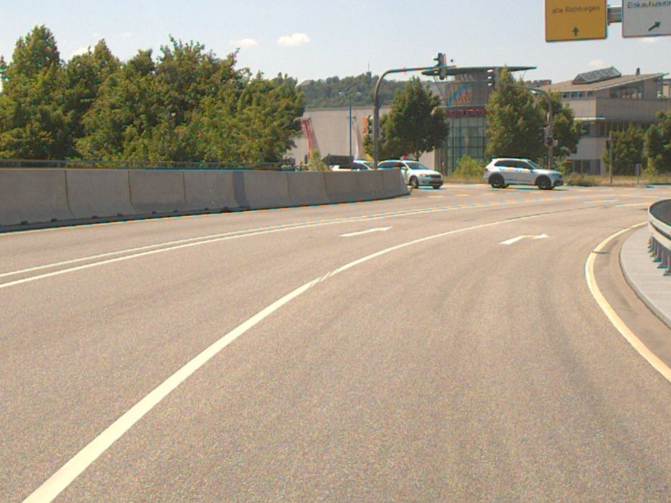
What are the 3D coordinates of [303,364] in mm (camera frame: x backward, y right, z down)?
(-10308, -257, 872)

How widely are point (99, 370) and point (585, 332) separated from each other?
17.2ft

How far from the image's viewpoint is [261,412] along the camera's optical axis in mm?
8244

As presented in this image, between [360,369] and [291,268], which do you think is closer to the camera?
[360,369]

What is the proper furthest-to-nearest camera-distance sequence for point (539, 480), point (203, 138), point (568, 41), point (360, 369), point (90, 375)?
point (568, 41)
point (203, 138)
point (360, 369)
point (90, 375)
point (539, 480)

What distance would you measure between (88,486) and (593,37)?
48.0m

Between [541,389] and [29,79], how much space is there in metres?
64.3

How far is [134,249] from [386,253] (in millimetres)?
4558

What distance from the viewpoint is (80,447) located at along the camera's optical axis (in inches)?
281

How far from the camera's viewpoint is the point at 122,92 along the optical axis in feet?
194

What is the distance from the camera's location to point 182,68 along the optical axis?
194 ft

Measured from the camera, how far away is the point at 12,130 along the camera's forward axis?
6756 cm

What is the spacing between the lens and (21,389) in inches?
352

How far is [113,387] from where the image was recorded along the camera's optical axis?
911 centimetres

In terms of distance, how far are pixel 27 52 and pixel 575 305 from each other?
5916 cm

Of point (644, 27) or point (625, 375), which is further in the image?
point (644, 27)

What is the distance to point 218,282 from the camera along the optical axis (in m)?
16.9

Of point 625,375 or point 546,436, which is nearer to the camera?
point 546,436

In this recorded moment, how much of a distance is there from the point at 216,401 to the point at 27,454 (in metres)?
1.94

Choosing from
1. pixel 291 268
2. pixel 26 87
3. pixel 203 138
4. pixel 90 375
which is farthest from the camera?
pixel 26 87

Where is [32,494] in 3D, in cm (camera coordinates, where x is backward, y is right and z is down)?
(-608, -143, 109)

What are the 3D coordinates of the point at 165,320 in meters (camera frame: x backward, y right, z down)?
(-12.88, -1.72, 0.66)

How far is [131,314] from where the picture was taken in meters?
13.2
